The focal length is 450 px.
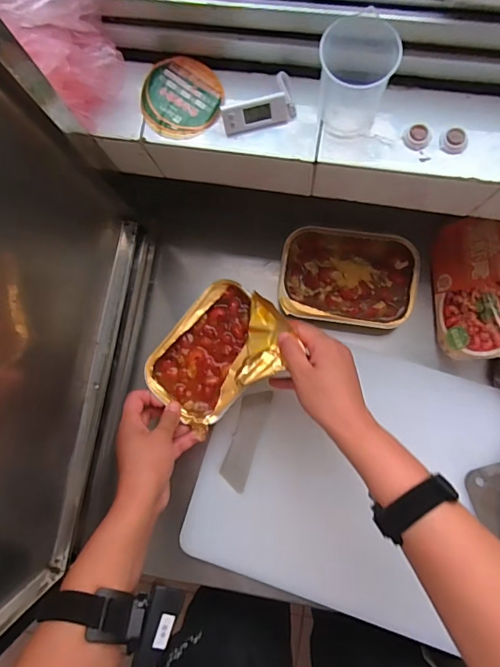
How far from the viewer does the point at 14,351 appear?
0.504 meters

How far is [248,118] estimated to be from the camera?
37.5cm

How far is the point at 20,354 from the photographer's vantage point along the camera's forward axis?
51.5cm

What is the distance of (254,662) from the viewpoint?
46.9 cm

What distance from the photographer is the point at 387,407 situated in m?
0.566

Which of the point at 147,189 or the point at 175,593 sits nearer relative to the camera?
the point at 175,593

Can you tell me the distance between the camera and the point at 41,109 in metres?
0.317

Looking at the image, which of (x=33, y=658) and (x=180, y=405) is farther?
(x=180, y=405)

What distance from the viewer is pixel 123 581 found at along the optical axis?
37.5 centimetres

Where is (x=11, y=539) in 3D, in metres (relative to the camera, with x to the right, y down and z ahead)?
(-0.253, 0.218, 0.481)

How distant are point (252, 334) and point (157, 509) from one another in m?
0.204

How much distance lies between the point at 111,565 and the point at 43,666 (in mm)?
75

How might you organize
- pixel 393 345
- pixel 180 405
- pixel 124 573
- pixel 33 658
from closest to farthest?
pixel 33 658
pixel 124 573
pixel 180 405
pixel 393 345

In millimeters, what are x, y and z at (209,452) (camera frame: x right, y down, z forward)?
(-50, 144, 551)

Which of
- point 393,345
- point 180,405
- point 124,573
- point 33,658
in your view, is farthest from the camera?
point 393,345

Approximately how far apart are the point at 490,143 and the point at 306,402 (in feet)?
0.858

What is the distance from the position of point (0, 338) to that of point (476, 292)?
20.32 inches

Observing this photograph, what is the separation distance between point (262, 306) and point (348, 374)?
5.17 inches

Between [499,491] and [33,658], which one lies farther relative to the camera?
[499,491]

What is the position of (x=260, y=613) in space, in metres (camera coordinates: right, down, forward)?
(0.013, 0.363, 0.588)

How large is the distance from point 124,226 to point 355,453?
0.359 m

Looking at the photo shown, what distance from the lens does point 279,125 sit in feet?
1.251

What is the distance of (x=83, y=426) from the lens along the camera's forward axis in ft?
1.663
